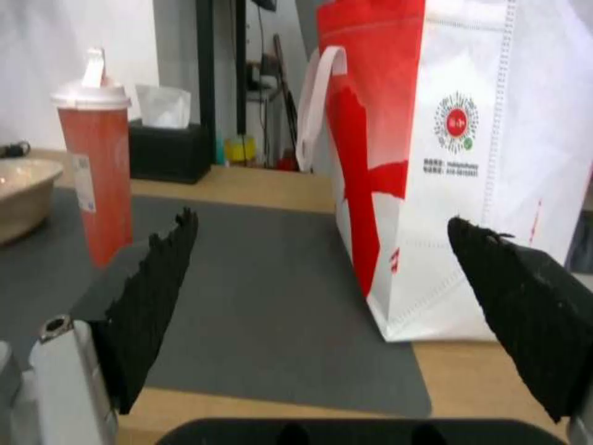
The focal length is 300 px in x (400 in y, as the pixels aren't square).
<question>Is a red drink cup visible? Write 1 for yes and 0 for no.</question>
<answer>1</answer>
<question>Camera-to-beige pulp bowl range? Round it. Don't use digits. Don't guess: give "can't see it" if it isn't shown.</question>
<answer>Forty-four centimetres.</answer>
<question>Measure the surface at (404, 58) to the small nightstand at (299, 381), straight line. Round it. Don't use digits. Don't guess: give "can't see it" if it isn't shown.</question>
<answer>can't see it</answer>
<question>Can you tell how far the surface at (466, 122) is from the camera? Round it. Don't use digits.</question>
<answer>Thirty centimetres.</answer>
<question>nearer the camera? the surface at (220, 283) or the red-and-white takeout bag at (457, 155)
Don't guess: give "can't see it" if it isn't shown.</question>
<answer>The red-and-white takeout bag at (457, 155).</answer>
